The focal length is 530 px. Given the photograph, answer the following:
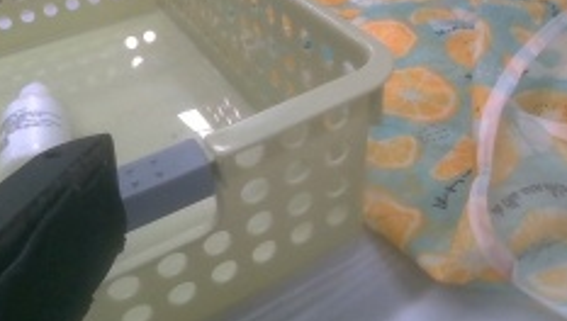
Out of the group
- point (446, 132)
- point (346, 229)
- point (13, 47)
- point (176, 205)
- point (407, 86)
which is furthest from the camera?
point (13, 47)

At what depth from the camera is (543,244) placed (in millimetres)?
183

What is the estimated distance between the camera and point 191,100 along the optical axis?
294mm

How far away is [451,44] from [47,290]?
281mm

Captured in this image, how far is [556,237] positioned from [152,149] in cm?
18.4

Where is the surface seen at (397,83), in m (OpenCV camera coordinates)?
(0.062, -0.041, 0.279)

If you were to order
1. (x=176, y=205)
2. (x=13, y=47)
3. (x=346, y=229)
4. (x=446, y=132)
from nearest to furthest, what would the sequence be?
(x=176, y=205)
(x=346, y=229)
(x=446, y=132)
(x=13, y=47)

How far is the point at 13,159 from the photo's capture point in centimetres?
22.4

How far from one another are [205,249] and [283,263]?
3.6 centimetres

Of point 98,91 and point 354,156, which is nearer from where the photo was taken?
point 354,156

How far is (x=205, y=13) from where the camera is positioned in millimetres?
296

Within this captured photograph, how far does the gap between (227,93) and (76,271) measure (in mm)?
221

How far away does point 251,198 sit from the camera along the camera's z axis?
0.161m

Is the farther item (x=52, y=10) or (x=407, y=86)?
(x=52, y=10)

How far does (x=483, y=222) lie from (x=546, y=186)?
0.124 feet

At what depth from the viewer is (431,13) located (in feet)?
1.114

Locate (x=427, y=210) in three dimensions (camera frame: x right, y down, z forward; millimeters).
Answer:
(57, 19, 207)

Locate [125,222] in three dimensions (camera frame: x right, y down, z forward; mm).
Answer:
(-29, 11, 101)

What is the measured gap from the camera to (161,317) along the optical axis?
0.173 meters

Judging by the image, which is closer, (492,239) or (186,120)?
(492,239)

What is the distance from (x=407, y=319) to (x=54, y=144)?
0.532 feet

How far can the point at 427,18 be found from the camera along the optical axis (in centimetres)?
33.6

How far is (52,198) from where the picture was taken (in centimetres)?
7.5
